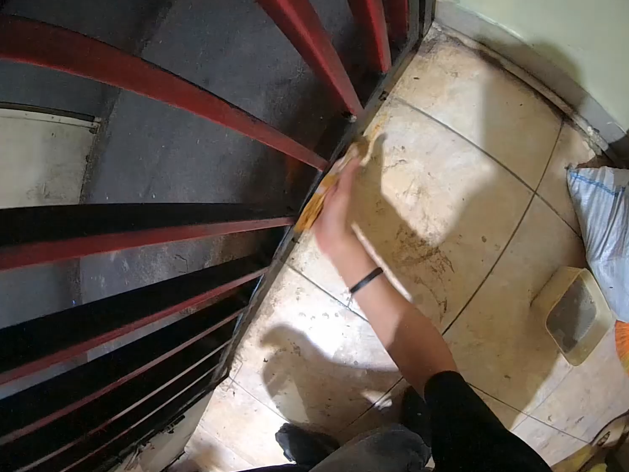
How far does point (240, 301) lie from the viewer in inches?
18.21

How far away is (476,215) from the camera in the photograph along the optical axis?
0.40 m

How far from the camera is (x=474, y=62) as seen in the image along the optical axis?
1.197 ft

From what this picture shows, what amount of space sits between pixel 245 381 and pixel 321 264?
0.41m

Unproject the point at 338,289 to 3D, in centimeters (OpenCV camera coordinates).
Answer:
(4.7, 10.7, 50.5)

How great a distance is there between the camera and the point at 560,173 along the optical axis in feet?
1.08

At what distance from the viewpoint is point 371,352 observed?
0.49 meters

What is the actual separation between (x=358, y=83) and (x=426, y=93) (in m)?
0.17

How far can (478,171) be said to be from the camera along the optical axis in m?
0.40

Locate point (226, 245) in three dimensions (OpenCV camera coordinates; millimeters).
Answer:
(-245, 28, 690)

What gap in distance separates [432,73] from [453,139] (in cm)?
14.7

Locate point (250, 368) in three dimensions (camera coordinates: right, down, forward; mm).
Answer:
(-170, 341, 594)

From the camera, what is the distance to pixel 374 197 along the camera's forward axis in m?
0.47

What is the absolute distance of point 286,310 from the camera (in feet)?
1.78

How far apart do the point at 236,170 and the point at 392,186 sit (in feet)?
1.44

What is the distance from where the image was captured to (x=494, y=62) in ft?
1.13
